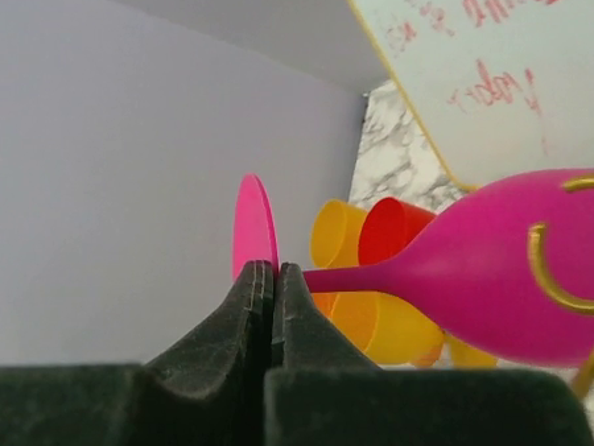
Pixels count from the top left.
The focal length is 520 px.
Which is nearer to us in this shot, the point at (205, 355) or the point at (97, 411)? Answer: The point at (97, 411).
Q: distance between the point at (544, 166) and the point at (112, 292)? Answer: 62.8 cm.
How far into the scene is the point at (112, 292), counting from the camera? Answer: 80.3 cm.
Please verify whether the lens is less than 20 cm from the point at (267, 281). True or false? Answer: True.
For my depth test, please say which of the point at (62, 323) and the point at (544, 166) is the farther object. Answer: The point at (62, 323).
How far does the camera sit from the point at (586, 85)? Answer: 40.5 cm.
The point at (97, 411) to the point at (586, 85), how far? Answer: 46.2 cm.
